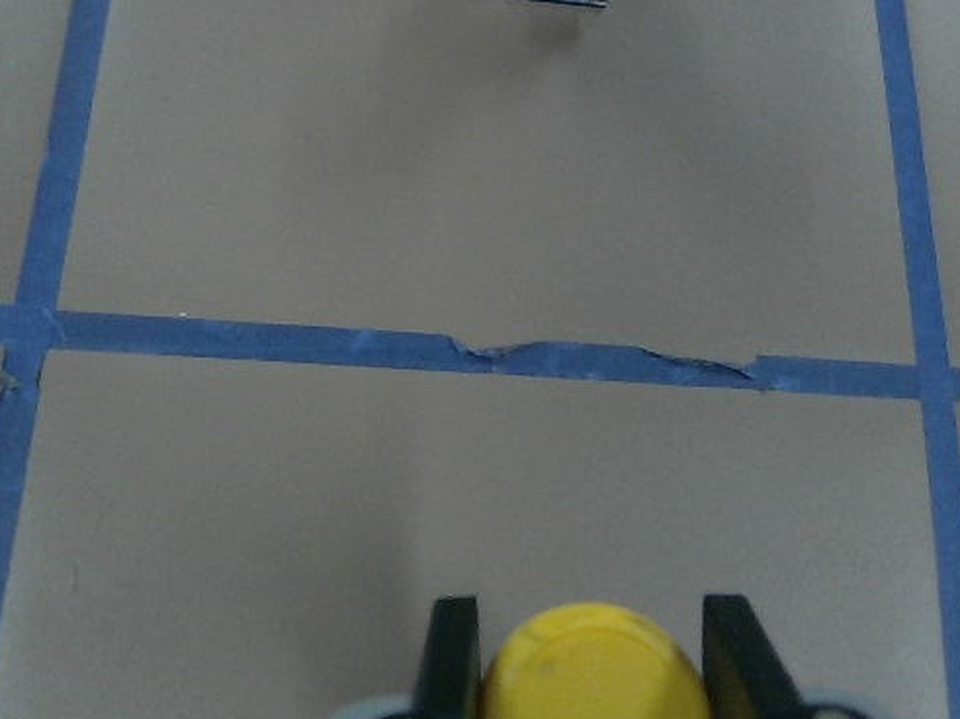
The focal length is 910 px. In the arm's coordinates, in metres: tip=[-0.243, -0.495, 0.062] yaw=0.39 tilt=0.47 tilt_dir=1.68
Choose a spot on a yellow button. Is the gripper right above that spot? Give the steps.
Yellow button: at (593, 698)
Going straight down, the gripper lands at: (589, 653)
Gap right in the picture ≈ -0.003 m
Gap up in the picture ≈ -0.006 m
Picture right, in the arm's axes = (cos(yaw), sin(yaw)) = (cos(0.39), sin(0.39)) = (0.925, 0.380)
Picture up, in the arm's axes = (-sin(yaw), cos(yaw)) = (-0.380, 0.925)
Move = gap right × picture right + gap up × picture up = -0.003 × (0.925, 0.380) + (-0.006) × (-0.380, 0.925) = (0.000, -0.007) m
New position = tip + move = (-0.243, -0.495) + (0.000, -0.007) = (-0.243, -0.502) m
Length of the move = √(0.000² + (-0.007)²) = 0.007 m
Lined up (within 0.02 m)? 0.007 < 0.02, so yes
